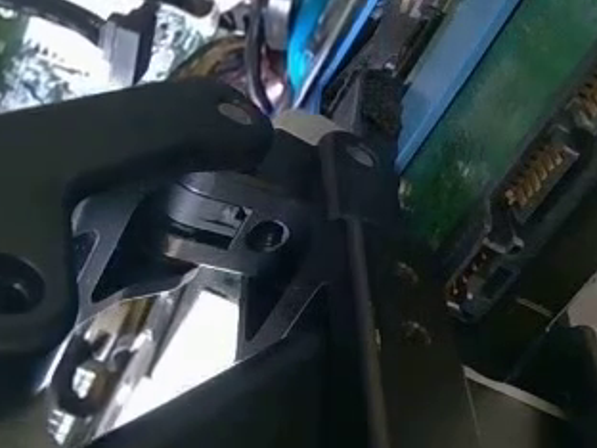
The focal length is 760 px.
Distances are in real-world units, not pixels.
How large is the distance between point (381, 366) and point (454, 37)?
7.6cm

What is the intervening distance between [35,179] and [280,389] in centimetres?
3.3

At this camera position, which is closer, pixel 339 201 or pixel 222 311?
pixel 339 201

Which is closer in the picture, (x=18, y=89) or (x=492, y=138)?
(x=492, y=138)

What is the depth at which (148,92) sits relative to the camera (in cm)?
10.2

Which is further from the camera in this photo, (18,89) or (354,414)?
(18,89)

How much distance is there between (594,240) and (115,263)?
6.3 centimetres

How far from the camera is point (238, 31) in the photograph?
274 millimetres

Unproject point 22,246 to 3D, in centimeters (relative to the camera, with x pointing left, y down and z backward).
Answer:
(2.5, 0.2, -7.3)

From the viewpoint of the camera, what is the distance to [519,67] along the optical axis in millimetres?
109

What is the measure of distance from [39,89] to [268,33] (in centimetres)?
16.6

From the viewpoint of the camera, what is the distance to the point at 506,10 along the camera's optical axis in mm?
116

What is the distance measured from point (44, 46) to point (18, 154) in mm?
290

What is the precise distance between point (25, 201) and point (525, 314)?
6.8cm

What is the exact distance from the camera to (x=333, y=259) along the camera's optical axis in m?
0.092

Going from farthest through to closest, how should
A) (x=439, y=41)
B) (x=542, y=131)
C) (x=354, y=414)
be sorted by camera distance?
(x=439, y=41) → (x=542, y=131) → (x=354, y=414)

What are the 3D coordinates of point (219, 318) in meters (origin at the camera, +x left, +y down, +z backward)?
(0.024, 0.029, -0.240)

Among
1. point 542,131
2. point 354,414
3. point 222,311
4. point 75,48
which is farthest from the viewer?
point 75,48

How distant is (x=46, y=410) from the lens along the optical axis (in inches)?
2.83

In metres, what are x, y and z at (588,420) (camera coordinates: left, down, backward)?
(-0.034, 0.023, -0.088)

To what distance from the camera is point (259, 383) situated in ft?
0.257

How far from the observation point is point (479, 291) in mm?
108

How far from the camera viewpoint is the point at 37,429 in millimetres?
70
